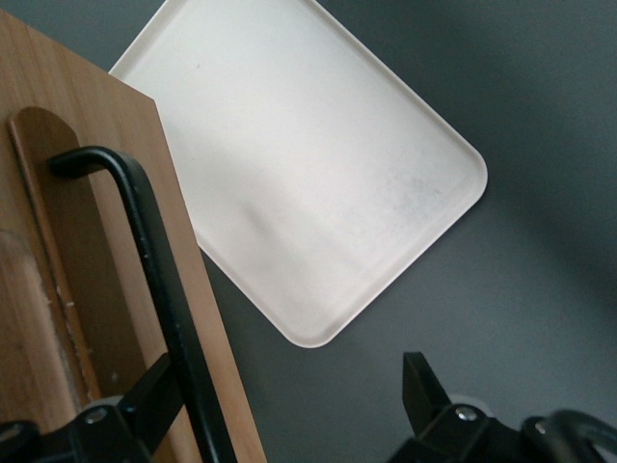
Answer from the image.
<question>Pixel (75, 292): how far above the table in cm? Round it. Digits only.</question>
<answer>27</answer>
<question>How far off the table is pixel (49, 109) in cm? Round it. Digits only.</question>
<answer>26</answer>
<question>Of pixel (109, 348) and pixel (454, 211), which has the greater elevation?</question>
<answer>pixel (109, 348)</answer>
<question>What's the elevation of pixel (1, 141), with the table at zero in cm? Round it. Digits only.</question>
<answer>28</answer>
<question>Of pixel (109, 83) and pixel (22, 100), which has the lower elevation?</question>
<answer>pixel (109, 83)</answer>
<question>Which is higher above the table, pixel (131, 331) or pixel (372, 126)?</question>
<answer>pixel (131, 331)</answer>
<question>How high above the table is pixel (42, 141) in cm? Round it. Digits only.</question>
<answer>27</answer>
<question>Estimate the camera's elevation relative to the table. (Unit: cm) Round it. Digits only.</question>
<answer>39</answer>
